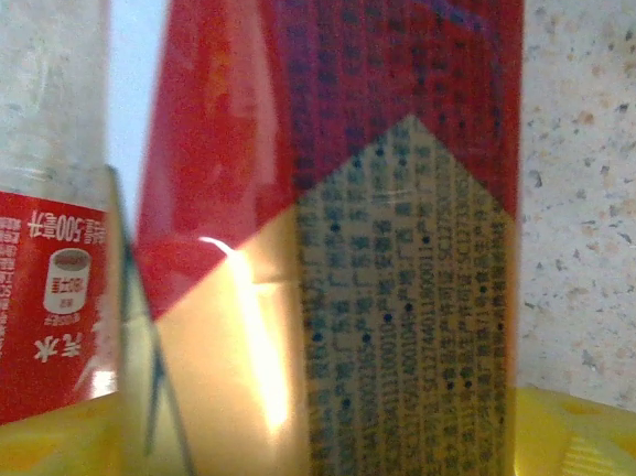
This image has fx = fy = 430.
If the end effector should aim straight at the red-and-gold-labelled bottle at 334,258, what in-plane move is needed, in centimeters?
right: 0.0 / up: 4.8
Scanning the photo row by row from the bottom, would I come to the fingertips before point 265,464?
no
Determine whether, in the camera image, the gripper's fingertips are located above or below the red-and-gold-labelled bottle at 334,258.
below
